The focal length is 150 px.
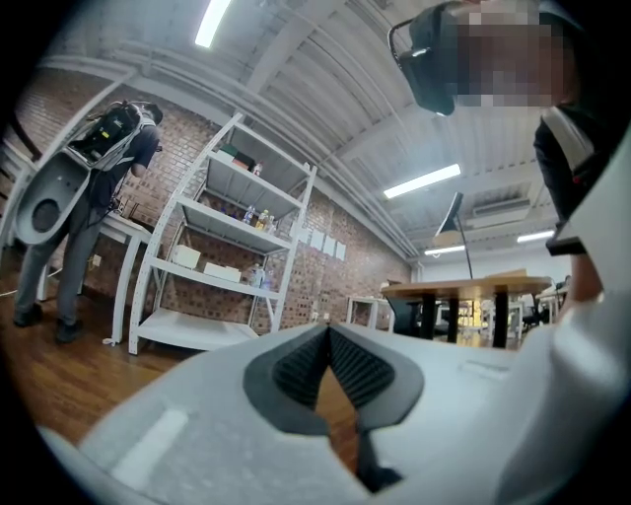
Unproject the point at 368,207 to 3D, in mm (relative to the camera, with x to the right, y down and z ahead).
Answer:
(994, -891, 2912)

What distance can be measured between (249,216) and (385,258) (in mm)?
3405

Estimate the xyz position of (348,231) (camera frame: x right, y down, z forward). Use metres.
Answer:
(0.542, -0.371, 2.765)

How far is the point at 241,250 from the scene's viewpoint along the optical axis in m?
1.491

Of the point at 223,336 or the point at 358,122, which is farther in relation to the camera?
the point at 358,122

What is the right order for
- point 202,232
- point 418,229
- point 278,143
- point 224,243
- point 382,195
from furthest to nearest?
point 418,229, point 382,195, point 278,143, point 224,243, point 202,232

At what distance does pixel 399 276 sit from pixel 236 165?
467.6 centimetres

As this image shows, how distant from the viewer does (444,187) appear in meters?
2.281

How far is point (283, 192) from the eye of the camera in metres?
1.225

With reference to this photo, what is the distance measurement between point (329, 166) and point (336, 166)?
0.185m

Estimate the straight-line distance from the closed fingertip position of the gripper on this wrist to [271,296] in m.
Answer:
1.062

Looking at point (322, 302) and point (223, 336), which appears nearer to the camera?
point (223, 336)

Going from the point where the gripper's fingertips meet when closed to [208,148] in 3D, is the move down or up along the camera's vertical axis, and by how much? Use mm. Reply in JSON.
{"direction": "up", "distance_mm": 815}

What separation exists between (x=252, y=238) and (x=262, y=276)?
35.1cm

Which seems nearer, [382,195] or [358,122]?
[358,122]

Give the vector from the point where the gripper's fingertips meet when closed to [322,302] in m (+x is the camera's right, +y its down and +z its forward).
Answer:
(0.038, 0.716, 2.042)

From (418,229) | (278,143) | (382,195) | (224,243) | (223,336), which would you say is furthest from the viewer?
(418,229)

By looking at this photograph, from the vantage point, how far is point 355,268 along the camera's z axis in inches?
108.69

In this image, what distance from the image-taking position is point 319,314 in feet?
6.839

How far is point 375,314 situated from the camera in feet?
7.096

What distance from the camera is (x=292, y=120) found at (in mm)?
1512

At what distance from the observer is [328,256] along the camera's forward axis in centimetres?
234.4

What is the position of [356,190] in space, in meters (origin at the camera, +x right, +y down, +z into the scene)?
(0.668, -1.099, 2.570)

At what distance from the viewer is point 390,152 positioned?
1989 millimetres

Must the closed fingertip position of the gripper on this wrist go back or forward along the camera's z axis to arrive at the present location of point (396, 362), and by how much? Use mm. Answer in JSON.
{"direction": "back", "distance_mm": 58}

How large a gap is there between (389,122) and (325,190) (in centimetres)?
144.6

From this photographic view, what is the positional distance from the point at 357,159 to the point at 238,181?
78.79 inches
